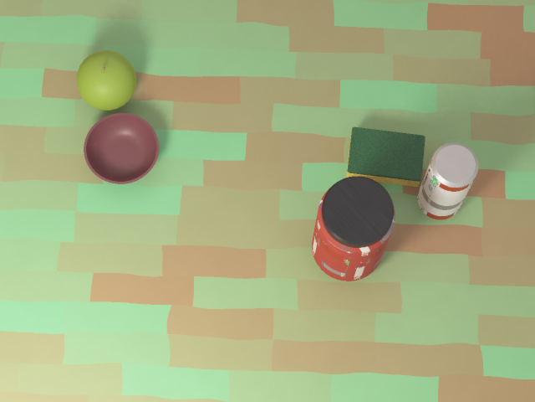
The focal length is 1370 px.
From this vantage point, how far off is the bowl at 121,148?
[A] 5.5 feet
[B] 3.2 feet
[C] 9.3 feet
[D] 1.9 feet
A
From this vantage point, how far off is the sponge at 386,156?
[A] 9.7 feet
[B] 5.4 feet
B
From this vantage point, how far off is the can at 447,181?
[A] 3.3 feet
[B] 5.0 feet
B
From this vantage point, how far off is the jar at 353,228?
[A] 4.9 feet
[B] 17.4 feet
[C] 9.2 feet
A
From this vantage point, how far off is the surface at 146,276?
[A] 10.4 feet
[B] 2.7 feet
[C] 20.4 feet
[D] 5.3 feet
D
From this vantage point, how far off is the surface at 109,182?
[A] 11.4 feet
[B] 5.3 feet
B
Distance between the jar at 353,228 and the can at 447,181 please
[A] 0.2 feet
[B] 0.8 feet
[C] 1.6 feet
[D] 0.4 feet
D
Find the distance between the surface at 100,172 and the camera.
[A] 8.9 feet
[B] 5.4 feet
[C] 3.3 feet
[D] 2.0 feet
B
